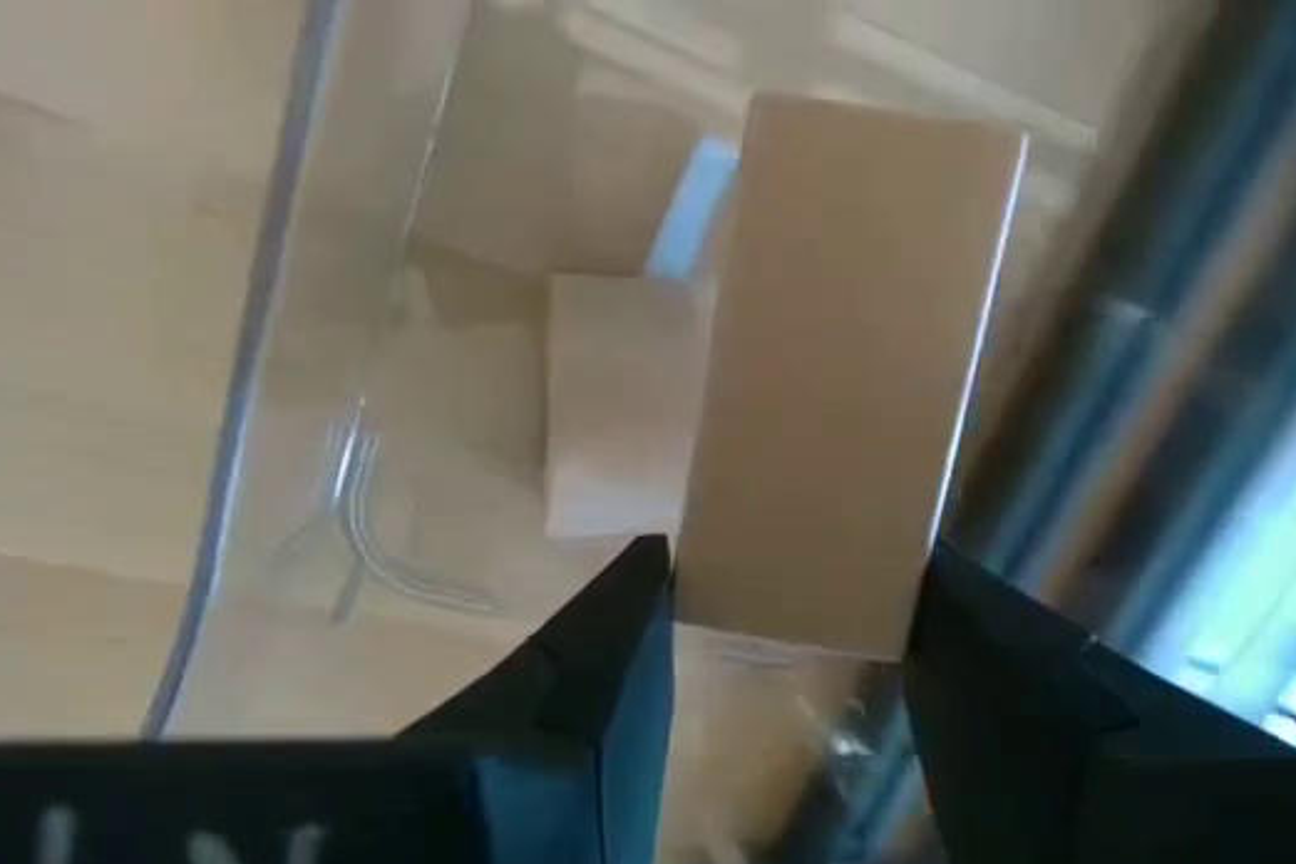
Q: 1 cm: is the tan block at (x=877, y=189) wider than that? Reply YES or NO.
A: YES.
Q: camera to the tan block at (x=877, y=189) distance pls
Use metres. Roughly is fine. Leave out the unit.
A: 0.08
